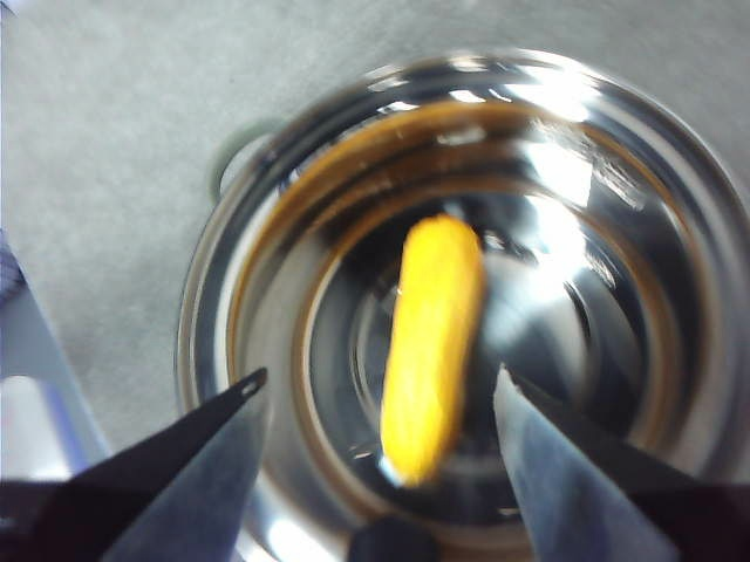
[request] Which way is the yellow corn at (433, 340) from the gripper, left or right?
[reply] right
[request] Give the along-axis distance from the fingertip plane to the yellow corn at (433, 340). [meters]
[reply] 0.113 meters
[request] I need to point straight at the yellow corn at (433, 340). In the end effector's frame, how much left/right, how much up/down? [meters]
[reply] right: 0.024 meters / down: 0.048 meters
